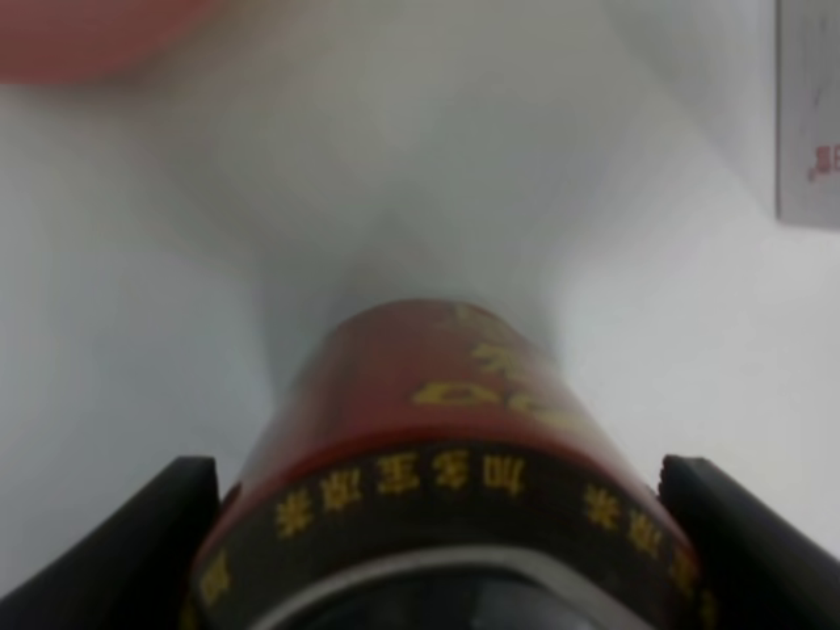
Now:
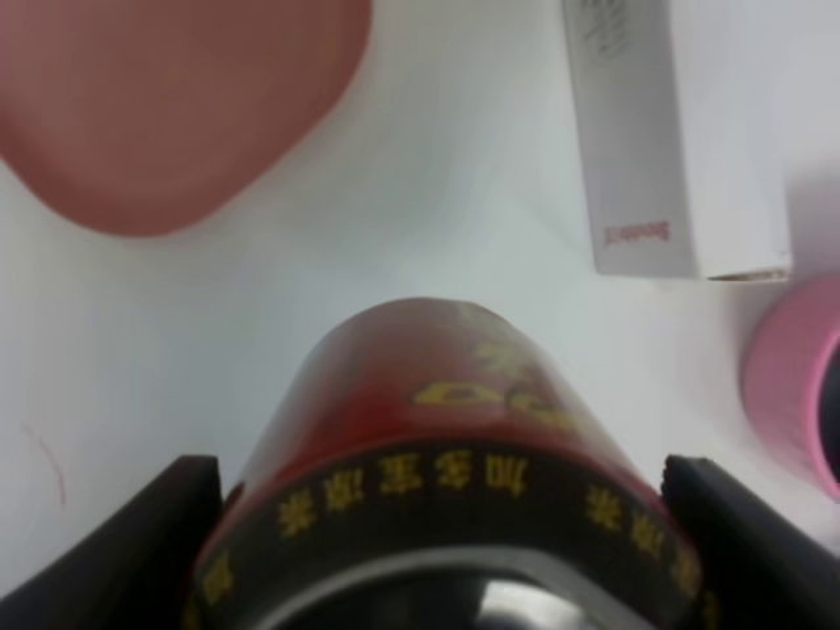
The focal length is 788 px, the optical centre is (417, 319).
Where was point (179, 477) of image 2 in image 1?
on the gripper
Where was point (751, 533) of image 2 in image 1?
on the gripper
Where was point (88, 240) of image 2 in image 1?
out of view
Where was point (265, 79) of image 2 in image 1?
out of view
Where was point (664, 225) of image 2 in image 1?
out of view
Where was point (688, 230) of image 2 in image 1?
out of view
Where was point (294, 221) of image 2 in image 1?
[283, 68]
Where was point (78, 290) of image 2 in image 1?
out of view
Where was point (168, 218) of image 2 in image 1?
[65, 41]
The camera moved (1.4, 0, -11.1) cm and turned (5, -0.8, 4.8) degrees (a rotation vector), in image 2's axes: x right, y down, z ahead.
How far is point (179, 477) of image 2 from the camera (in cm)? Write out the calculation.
Same point in image 1: it moves with the camera, so can't triangulate
Estimated depth ≈ 10.7 cm
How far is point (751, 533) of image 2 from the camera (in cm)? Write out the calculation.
Same point in image 1: it moves with the camera, so can't triangulate
Estimated depth ≈ 9.6 cm
